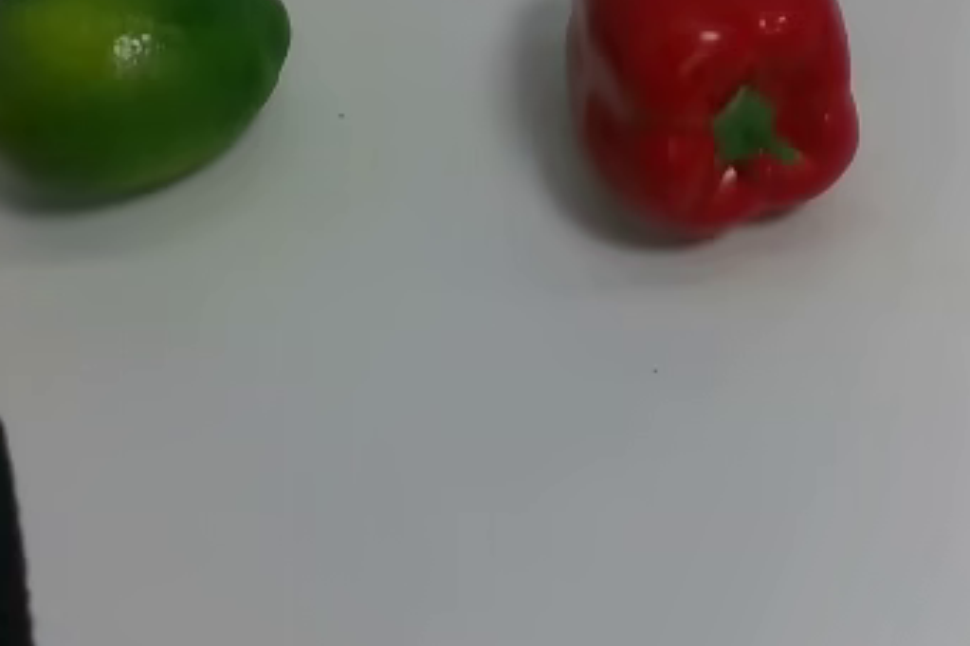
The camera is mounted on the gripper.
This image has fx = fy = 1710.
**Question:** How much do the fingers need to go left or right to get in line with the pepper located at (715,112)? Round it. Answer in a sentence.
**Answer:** The off-center distance of the pepper located at (715,112) from the gripper centerline is 2 centimetres to the right.

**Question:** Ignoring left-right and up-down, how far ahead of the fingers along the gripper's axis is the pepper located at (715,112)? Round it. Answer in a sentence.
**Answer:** Along where the gripper points, the separation between its tips and the pepper located at (715,112) is 29 centimetres.

